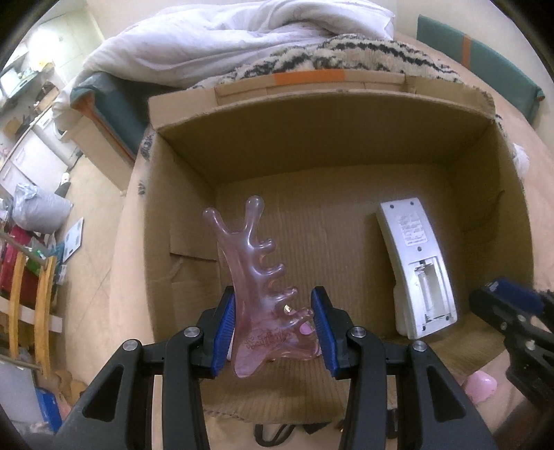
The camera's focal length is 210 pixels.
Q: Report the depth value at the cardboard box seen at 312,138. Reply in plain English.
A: About 15.2 cm.
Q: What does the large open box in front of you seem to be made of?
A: It seems to be made of brown cardboard.
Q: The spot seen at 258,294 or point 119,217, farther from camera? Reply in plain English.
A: Point 119,217 is the more distant one.
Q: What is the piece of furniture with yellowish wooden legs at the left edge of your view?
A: It looks like a wooden chair or stool, only partly in view.
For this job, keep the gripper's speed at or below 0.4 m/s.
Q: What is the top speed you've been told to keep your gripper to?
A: I've been told to keep it at or below 0.4 m/s.
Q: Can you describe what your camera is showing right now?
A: I'm looking down into an open cardboard box holding a translucent pink piece with knobbly prongs and a pale grey device, with dark gripper fingers at the bottom and a tiled floor off to the left.
